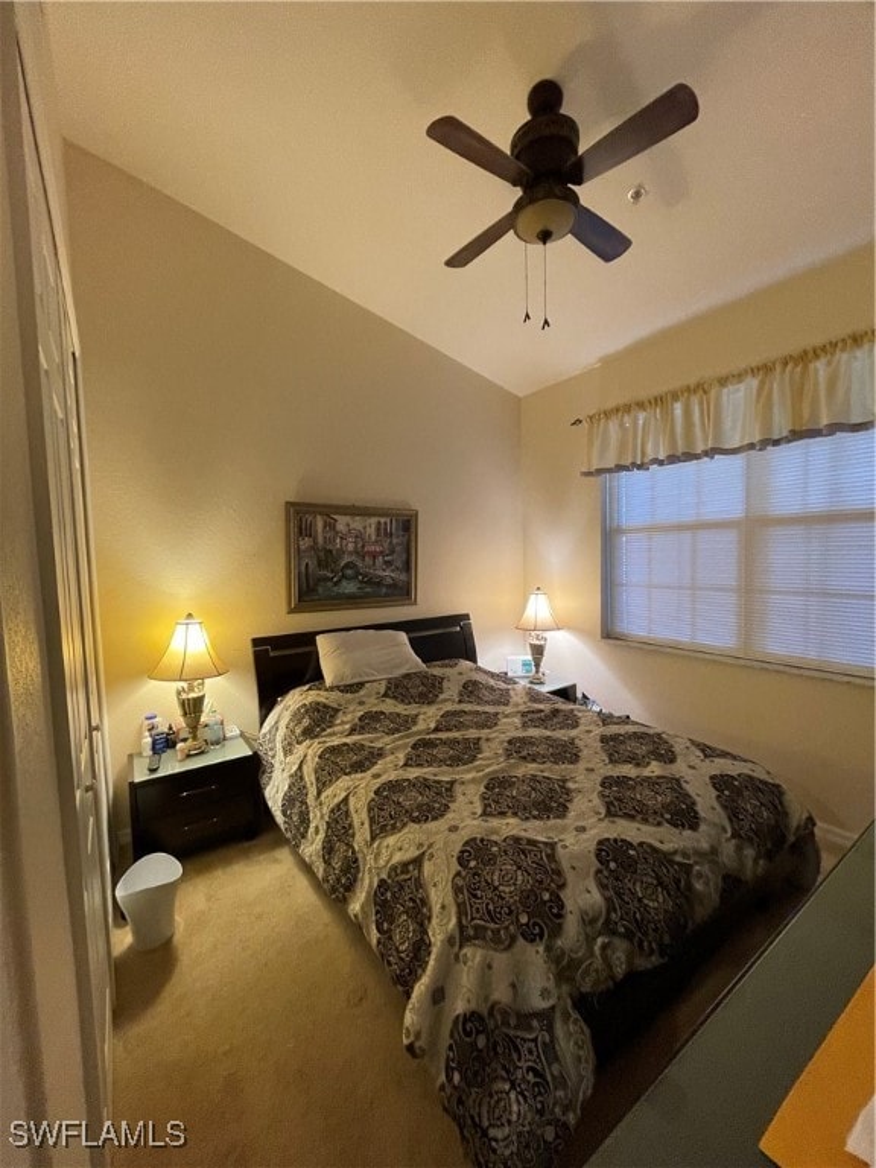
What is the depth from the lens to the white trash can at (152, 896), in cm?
176.2
